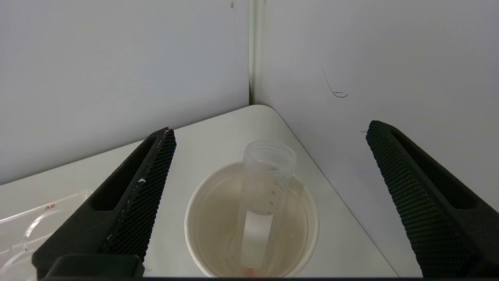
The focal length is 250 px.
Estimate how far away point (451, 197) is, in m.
0.08
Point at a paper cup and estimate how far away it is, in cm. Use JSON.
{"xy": [210, 223], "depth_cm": 15.7}
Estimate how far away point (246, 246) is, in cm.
15.1
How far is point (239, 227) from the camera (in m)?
0.16
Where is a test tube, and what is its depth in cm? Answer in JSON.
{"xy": [269, 160], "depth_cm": 17.3}
